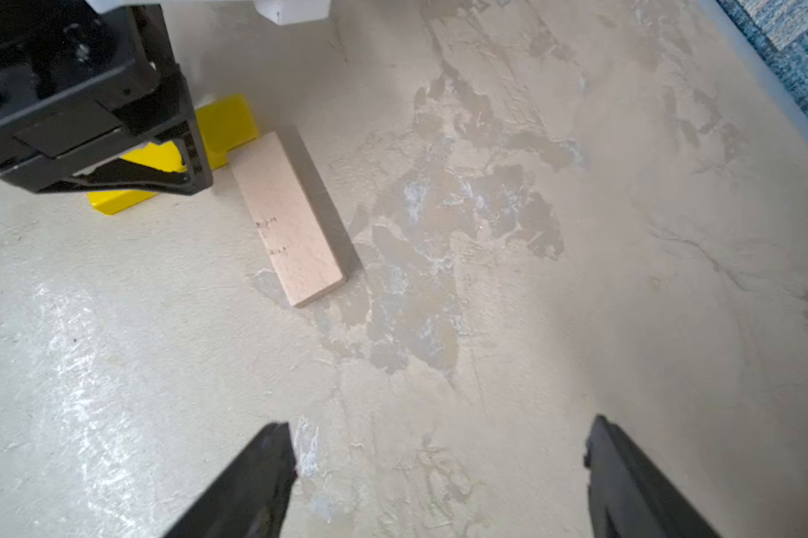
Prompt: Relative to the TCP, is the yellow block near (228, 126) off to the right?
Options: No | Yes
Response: No

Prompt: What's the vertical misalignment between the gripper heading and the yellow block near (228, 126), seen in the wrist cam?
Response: 0.6in up

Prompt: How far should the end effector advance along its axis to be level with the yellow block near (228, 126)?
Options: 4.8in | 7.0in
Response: 7.0in

